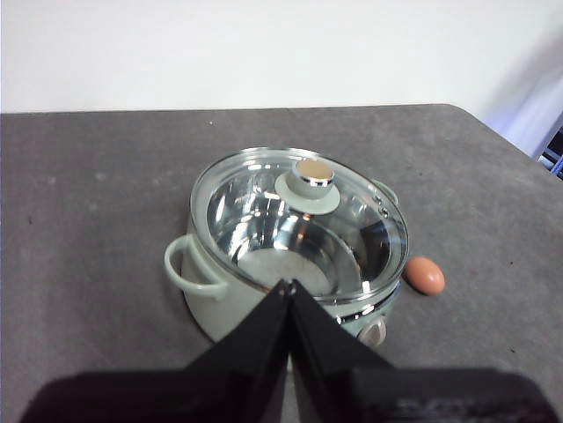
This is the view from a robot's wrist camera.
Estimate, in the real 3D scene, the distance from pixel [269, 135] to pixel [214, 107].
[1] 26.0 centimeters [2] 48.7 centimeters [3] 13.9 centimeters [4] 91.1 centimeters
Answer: 3
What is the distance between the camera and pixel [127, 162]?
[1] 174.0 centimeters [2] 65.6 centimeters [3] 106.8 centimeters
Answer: 2
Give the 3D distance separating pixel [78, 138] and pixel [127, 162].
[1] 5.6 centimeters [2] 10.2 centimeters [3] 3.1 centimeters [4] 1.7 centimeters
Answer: 2
